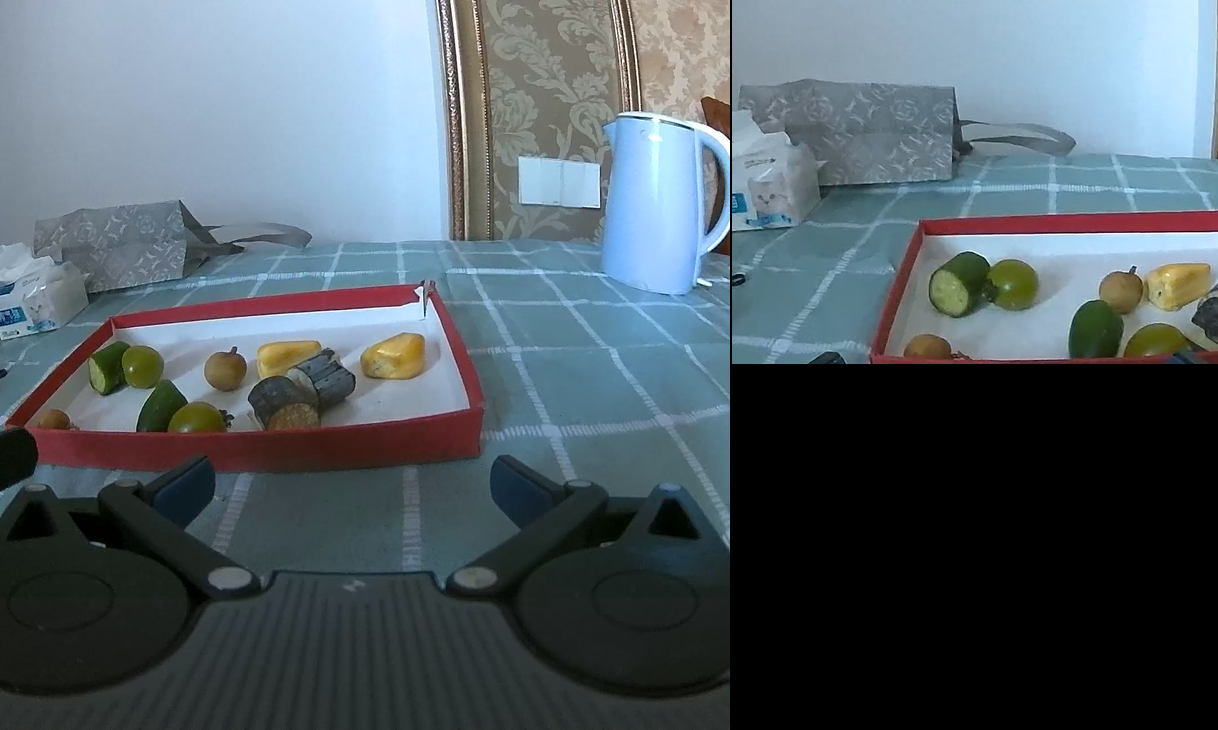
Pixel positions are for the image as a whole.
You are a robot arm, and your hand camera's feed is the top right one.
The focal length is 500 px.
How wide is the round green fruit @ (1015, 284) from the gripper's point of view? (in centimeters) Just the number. 3.3
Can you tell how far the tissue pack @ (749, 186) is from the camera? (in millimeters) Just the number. 463
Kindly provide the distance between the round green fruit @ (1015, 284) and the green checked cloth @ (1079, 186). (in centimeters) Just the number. 29.5
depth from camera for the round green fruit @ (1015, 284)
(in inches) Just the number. 12.7
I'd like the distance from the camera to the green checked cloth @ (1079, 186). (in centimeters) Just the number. 59.0
